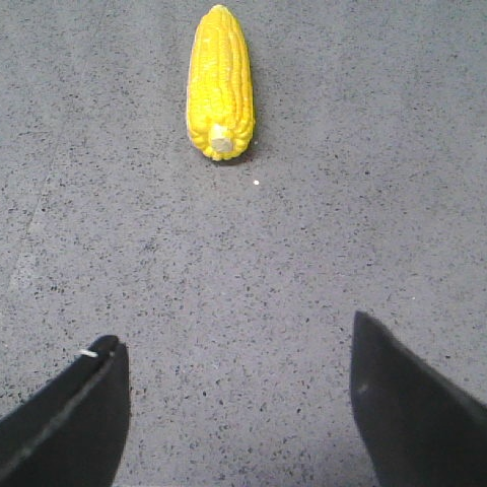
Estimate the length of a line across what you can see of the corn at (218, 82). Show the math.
Actual size ≈ 4.7 cm
Opposite edges: (188, 82), (251, 82)
Size in the image = 251 - 188 = 63 px
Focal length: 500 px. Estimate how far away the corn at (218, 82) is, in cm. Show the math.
Depth = focal length × actual size / size in the image = 500 × 4.7 / 63 = 37.3 cm
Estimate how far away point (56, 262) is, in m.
0.325
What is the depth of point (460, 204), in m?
0.353
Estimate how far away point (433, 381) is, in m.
0.087
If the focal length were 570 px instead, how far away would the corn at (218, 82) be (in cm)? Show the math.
Depth = focal length × actual size / size in the image = 570 × 4.7 / 63 = 42.5 cm
